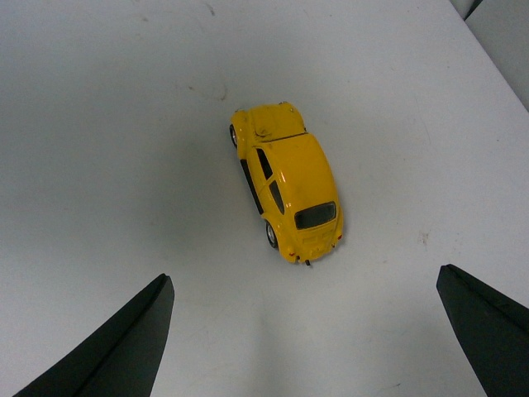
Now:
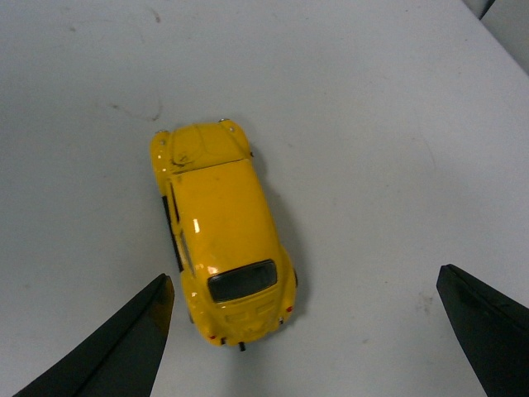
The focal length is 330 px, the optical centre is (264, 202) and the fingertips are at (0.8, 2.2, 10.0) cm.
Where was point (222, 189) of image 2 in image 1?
[300, 154]
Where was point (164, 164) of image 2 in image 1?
[248, 135]
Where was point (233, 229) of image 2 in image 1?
[309, 181]
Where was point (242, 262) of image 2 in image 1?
[316, 202]
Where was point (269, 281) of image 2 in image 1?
[331, 216]
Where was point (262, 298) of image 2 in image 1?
[326, 228]
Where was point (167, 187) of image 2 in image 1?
[250, 152]
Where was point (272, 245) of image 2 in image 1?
[333, 192]
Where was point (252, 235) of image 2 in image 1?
[321, 185]
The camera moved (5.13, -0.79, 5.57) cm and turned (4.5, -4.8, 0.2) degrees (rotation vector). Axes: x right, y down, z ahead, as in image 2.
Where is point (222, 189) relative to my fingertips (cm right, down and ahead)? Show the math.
Same point in image 1: (300, 154)
Lens distortion: small
Corrected for the turn = (300, 154) rotated by (-4.5, 4.8, -0.2) degrees = (328, 180)
Disparity in x = 328 − 222 = 106 px
Pixels from centre = 328 − 264 = 64 px
Depth = (focal length × move right − pixels from centre × move ahead) ÷ disparity = (330 × 5.13 − 64 × 5.57) ÷ 106 = (1692.9 − 356.48) ÷ 106 = 1336.42 ÷ 106 = 12.6 cm
Right of the camera = (x − centre x) × depth ÷ focal length = (222 − 264) × 12.6 ÷ 330 = -1.6 cm
Down from the camera = (y − centre y) × depth ÷ focal length = (189 − 202) × 12.6 ÷ 330 = -0.5 cm
From the fingertips = (right, down, depth) − fingertips = (-1.6, -0.5, 12.6) − (0.8, 2.2, 10.0) = (-2.4, -2.7, 2.6) cm
Would the fingertips close on that exact spot? no
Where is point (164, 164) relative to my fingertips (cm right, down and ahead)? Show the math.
Same point in image 1: (248, 135)
Lens distortion: small
Corrected for the turn = (248, 135) rotated by (-4.5, 4.8, -0.2) degrees = (276, 162)
Disparity in x = 276 − 164 = 112 px
Pixels from centre = 276 − 264 = 12 px
Depth = (focal length × move right − pixels from centre × move ahead) ÷ disparity = (330 × 5.13 − 12 × 5.57) ÷ 112 = (1692.9 − 66.84) ÷ 112 = 1626.06 ÷ 112 = 14.5 cm
Right of the camera = (x − centre x) × depth ÷ focal length = (164 − 264) × 14.5 ÷ 330 = -4.4 cm
Down from the camera = (y − centre y) × depth ÷ focal length = (164 − 202) × 14.5 ÷ 330 = -1.7 cm
From the fingertips = (right, down, depth) − fingertips = (-4.4, -1.7, 14.5) − (0.8, 2.2, 10.0) = (-5.2, -3.9, 4.5) cm
Would the fingertips close on that exact spot? no
